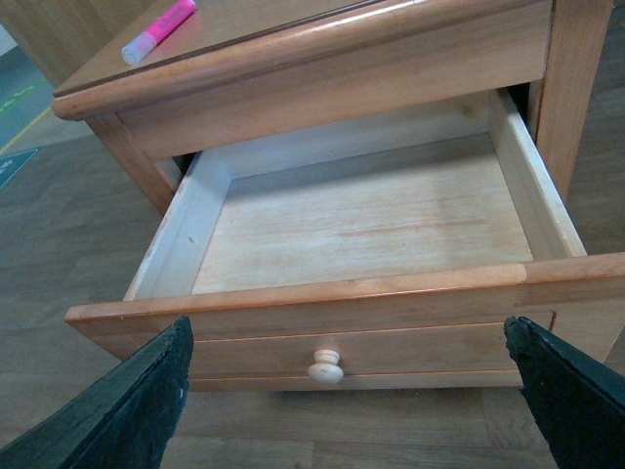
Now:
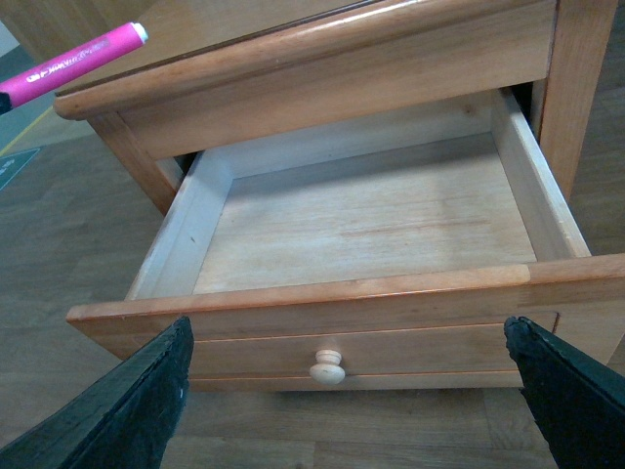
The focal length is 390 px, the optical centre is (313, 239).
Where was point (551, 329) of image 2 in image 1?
[548, 328]
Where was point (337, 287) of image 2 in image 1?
[335, 287]
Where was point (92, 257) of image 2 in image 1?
[90, 258]
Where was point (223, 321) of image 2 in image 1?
[221, 321]
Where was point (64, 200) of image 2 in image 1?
[63, 201]
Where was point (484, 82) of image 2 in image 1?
[481, 83]
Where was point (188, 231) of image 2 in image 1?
[187, 231]
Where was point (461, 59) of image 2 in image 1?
[458, 60]
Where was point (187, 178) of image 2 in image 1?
[185, 178]
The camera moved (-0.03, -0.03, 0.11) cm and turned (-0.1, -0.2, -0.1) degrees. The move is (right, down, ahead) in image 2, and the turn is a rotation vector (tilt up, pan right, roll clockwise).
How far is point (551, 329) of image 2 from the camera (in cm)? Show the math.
Match in image 1: (548, 328)
Lens distortion: small
With the camera's turn undone = (548, 328) rotated by (0.1, 0.2, 0.1) degrees = (550, 328)
Shift in x = 550 - 551 = -1 px, too small to triangulate
Depth by eye ≈ 23.2 cm
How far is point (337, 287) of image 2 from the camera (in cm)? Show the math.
Match in image 1: (335, 287)
Lens distortion: small
With the camera's turn undone = (335, 287) rotated by (0.1, 0.2, 0.1) degrees = (336, 286)
Shift in x = 336 - 337 = -1 px, too small to triangulate
Depth by eye ≈ 23.6 cm
